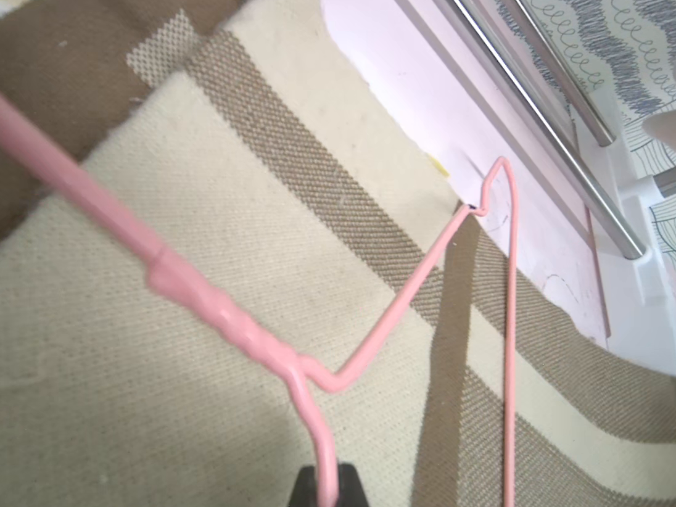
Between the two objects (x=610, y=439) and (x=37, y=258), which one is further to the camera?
(x=610, y=439)

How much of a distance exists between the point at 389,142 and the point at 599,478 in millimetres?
182

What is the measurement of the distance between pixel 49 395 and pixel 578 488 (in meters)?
0.214

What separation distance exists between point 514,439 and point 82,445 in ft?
0.525

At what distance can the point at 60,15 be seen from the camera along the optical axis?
10.8 centimetres

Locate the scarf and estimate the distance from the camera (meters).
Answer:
(63, 438), 0.079 meters

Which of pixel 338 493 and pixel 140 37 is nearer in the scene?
pixel 338 493

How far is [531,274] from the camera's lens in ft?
0.920

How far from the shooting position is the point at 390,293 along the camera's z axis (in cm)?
15.6

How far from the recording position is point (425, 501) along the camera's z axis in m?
0.140

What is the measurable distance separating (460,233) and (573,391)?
9.9 cm

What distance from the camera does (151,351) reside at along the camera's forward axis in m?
0.095

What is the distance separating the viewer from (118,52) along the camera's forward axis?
118 millimetres

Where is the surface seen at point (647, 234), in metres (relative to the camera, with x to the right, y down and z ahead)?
(0.271, -0.016, 0.370)

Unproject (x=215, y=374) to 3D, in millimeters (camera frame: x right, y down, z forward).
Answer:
(-31, 29, 104)

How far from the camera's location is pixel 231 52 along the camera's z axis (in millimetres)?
137

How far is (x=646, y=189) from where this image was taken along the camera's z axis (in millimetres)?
400

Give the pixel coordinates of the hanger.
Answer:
[229,316]
